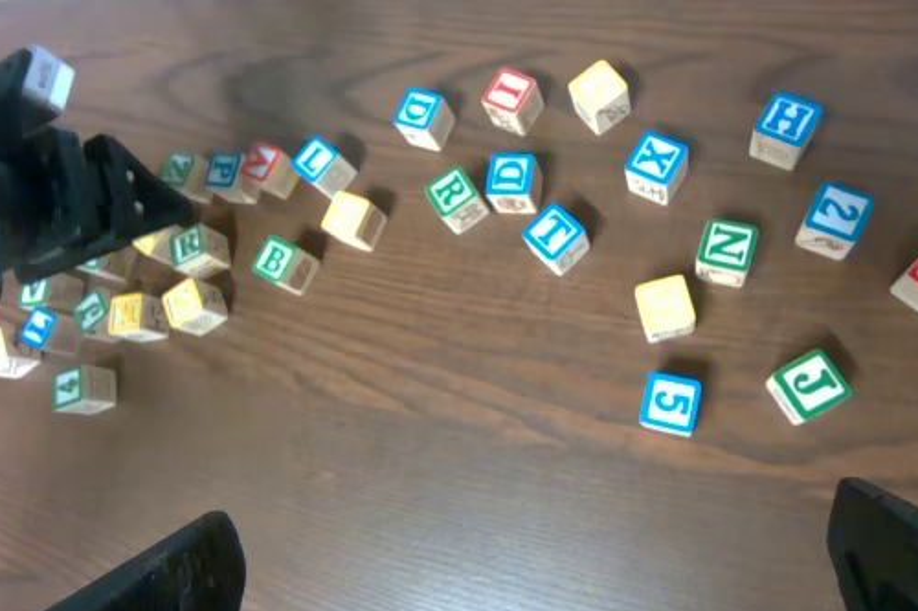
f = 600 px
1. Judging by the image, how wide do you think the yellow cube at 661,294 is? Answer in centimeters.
Approximately 3.0 cm.
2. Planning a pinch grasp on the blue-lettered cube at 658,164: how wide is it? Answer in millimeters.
Approximately 36 mm.
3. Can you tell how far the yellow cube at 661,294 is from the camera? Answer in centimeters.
Approximately 35.5 cm.
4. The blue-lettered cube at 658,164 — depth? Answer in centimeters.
Approximately 37.5 cm.
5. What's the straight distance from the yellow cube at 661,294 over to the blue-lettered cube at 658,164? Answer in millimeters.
Approximately 86 mm.
